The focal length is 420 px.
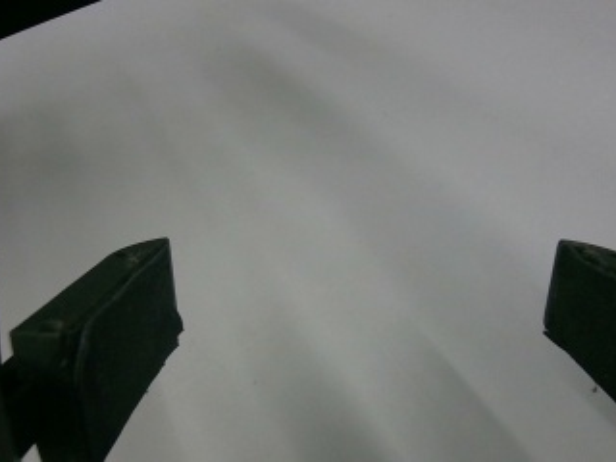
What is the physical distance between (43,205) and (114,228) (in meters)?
0.054

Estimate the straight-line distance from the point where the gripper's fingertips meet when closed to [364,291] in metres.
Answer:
0.041

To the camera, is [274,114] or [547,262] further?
[274,114]

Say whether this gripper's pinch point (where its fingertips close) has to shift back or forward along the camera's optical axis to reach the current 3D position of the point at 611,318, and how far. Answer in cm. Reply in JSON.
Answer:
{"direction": "back", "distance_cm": 3.8}

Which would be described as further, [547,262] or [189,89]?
[189,89]

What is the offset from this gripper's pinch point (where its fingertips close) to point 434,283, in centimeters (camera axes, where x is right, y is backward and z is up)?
(3.2, -3.4, -1.2)

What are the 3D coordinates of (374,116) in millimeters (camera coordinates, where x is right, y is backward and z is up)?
(34, -212, 58)

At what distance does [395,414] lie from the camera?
0.398 feet

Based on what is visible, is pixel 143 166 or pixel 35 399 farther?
pixel 143 166

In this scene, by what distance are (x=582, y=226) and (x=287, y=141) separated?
0.444 feet

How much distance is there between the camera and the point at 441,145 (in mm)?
189

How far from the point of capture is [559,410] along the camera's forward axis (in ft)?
0.370

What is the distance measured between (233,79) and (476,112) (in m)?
0.148

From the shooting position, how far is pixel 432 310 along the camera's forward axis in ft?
0.457

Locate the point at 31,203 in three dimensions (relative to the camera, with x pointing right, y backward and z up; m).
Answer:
(-0.145, -0.224, 0.015)

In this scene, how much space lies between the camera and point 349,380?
0.429ft

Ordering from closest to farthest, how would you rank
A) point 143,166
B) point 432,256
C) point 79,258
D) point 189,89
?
point 432,256 < point 79,258 < point 143,166 < point 189,89

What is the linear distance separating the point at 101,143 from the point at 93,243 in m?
0.081

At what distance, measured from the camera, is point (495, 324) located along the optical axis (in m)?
0.132

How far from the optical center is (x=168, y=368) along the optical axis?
14.6 cm

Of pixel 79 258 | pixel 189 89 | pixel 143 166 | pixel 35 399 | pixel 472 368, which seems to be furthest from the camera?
pixel 189 89

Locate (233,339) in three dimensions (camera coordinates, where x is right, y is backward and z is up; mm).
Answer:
(-26, -148, -38)

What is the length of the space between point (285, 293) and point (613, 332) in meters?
0.104

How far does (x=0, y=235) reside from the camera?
21.2 centimetres

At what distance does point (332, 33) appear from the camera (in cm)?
27.7

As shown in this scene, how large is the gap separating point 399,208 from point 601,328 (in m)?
0.100

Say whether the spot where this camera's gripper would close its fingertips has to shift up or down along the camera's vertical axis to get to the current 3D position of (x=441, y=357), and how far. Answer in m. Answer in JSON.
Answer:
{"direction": "down", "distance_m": 0.033}
